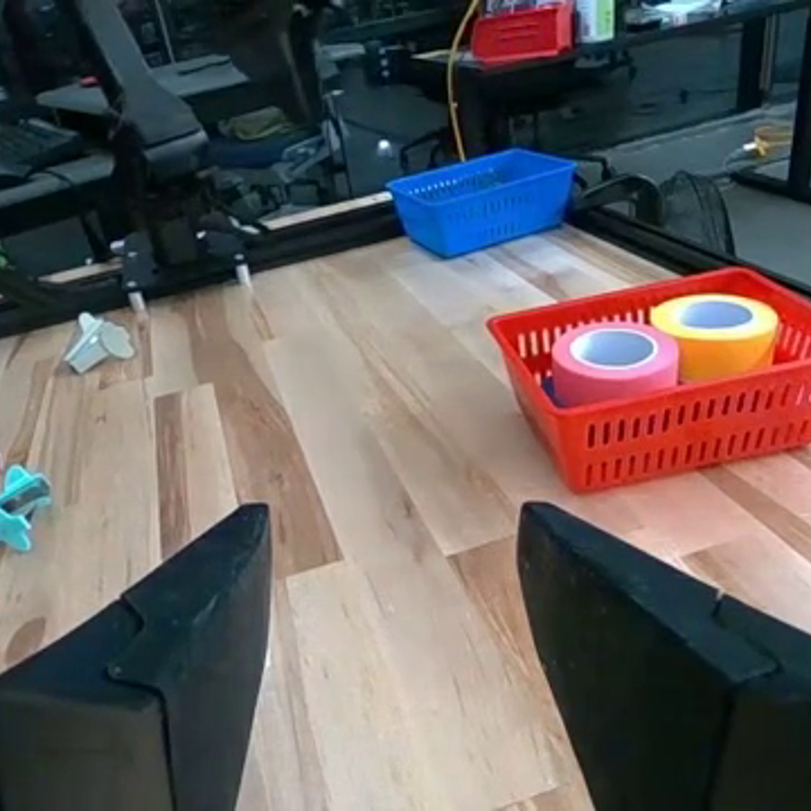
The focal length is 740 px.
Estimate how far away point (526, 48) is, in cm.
236.9
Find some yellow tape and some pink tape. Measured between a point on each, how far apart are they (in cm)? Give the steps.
Yellow tape: pixel (719, 332), depth ≈ 36.0 cm
Pink tape: pixel (613, 357), depth ≈ 37.0 cm
Difference in the image plane ≈ 5.0 cm
Depth difference = 37.0 - 36.0 = 1.0 cm
Straight-line distance = √(difference in the image plane² + depth difference²) = √(5.0² + 1.0²) = 5.1 cm
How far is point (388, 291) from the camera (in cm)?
63.8
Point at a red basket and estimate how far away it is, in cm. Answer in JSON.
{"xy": [683, 429], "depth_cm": 34.2}
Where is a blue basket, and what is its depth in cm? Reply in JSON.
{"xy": [487, 197], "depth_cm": 65.8}
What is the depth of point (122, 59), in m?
0.66
